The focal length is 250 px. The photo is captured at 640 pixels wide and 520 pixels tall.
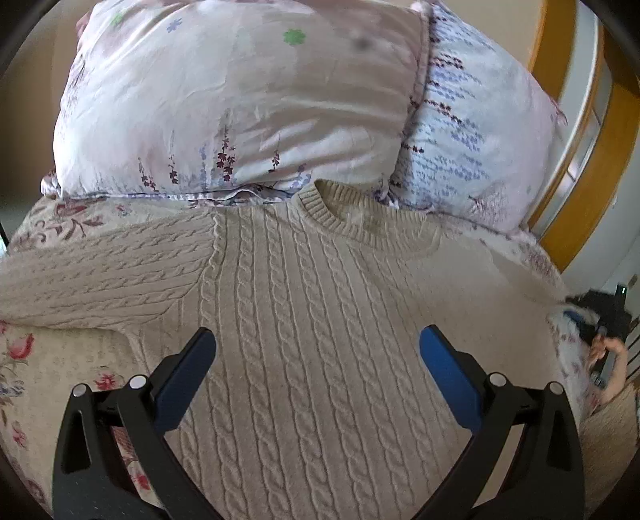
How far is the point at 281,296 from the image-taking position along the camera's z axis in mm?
201

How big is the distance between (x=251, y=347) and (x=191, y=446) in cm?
8.5

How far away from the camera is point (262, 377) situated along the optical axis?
15.0 centimetres

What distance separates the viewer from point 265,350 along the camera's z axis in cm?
16.5

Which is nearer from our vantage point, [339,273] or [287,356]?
[287,356]

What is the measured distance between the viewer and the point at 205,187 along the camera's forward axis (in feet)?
0.840

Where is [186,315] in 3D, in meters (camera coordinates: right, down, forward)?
(-0.101, 0.040, 0.165)

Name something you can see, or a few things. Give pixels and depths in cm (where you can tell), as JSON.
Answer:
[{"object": "flowered bed cover", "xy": [52, 360]}, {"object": "cream cable-knit sweater", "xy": [320, 320]}, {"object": "pillows", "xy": [240, 112], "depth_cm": 20.1}]

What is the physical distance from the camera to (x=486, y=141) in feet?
0.990

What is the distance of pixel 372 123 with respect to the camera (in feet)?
0.877

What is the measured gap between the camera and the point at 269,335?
17.4 centimetres

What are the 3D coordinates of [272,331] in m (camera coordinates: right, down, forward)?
(-0.035, 0.051, 0.177)

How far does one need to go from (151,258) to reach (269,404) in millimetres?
172

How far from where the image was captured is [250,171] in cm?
25.0

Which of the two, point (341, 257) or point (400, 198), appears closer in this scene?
point (341, 257)

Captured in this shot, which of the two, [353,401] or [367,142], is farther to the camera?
[367,142]

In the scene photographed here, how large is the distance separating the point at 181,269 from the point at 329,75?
0.243m

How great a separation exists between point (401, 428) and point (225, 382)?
0.421 feet
